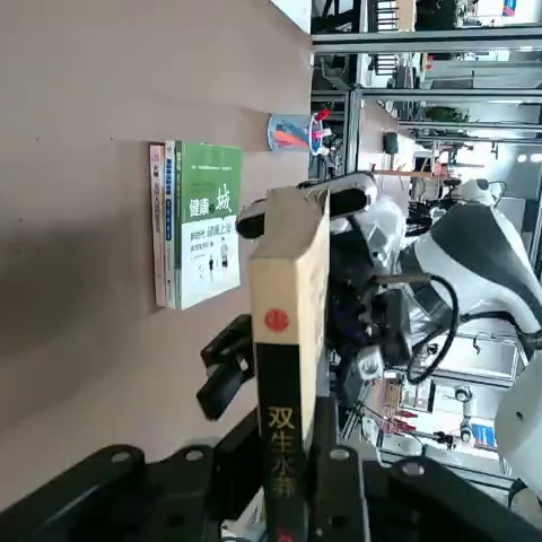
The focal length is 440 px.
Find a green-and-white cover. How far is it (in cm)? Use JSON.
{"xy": [210, 168], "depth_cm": 65.4}
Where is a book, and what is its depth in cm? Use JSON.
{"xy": [155, 149], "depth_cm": 58.6}
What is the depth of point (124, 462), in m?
0.098
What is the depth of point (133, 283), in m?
0.590
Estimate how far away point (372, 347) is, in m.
0.330
